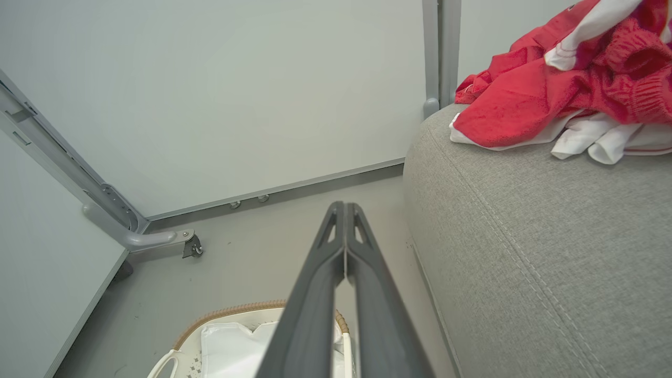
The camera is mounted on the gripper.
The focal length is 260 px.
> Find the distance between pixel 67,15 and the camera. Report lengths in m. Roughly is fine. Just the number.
0.51
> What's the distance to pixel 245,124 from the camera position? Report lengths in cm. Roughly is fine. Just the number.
69
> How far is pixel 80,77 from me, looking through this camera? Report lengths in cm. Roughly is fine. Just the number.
59
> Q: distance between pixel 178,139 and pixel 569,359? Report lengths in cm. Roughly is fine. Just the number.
86
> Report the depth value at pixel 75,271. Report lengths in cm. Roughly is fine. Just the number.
63
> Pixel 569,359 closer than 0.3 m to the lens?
yes
